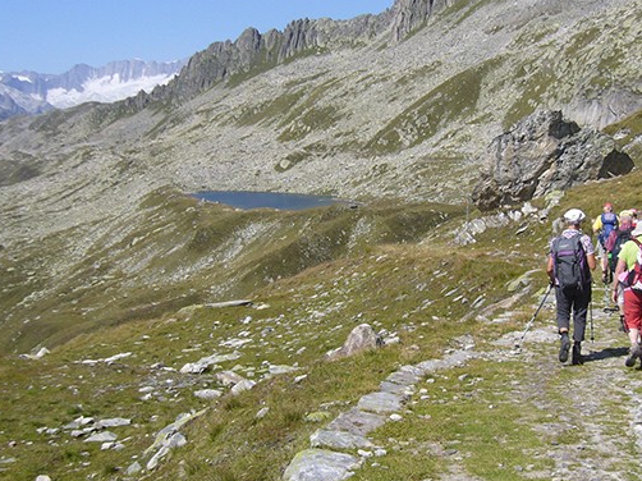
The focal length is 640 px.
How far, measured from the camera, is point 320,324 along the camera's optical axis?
109ft

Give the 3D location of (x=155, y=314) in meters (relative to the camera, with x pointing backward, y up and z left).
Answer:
(-79.77, -8.64, 19.48)

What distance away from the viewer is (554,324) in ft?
67.5

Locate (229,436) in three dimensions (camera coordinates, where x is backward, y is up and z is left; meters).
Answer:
(-13.75, -4.03, 1.83)

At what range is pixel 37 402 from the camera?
25.8 meters

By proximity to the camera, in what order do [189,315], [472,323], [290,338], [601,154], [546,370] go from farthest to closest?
1. [601,154]
2. [189,315]
3. [290,338]
4. [472,323]
5. [546,370]

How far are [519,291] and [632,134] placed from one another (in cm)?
4990

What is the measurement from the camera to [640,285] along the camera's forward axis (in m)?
14.5

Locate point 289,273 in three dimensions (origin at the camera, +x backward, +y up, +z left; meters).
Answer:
(-77.24, -3.81, 3.55)

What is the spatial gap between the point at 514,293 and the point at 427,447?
1611cm

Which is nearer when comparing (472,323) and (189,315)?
(472,323)

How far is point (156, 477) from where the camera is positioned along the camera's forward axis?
1407 cm

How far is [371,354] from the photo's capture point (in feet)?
58.5

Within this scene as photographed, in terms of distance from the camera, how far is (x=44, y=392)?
27288 mm

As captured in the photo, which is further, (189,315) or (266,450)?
(189,315)

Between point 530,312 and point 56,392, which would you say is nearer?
point 530,312

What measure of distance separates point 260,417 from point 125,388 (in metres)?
14.7

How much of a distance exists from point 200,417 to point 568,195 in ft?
107

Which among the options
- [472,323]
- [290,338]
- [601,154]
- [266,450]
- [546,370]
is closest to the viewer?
[266,450]

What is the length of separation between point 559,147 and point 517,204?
624cm

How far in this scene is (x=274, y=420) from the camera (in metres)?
13.3

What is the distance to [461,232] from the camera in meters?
47.3

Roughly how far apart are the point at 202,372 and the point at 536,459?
820 inches
